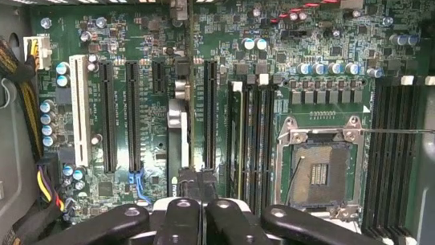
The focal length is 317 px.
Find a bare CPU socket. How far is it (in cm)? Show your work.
Location: (320, 169)
Endpoints: (292, 173), (346, 176)
Size in the image = √((346 − 292)² + (176 − 173)²) = 54 px
Real size ≈ 4.8 cm
Distance from the camera = focal length × real size / size in the image = 317 × 4.8 / 54 = 28.2 cm
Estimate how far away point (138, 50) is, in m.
0.247
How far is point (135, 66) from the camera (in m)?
0.244
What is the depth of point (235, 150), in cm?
26.1
